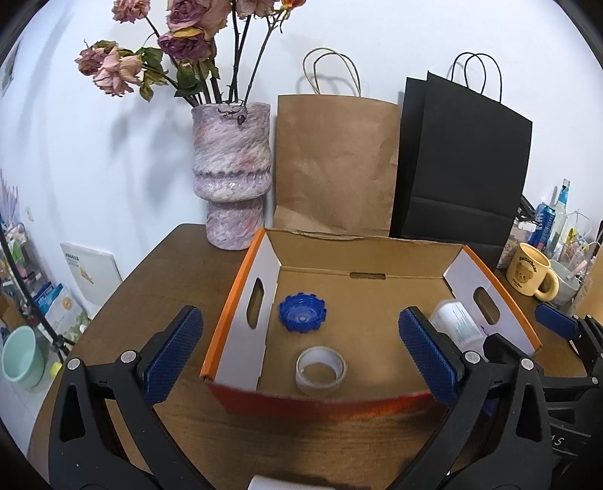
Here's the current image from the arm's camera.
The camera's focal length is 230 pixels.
Operator: In the real world, how wide is the blue lid at pixel (302,313)?
Robot: 5.2 cm
Operator: What's the camera depth reading for the vase at pixel (231,167)?
Robot: 30.1 cm
Operator: Work out how far the blue lid at pixel (302,313) is from the camera's viewpoint.
Robot: 24.5 cm
